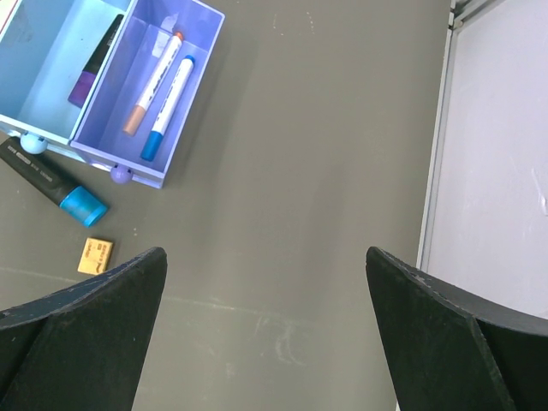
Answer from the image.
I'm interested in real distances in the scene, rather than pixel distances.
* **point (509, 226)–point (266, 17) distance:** 15.1 inches
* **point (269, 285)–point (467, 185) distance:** 12.3 inches
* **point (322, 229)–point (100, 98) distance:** 10.5 inches
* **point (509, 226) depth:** 15.4 inches
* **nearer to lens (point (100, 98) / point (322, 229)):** point (100, 98)
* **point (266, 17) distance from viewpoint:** 15.9 inches
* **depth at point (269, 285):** 14.8 inches
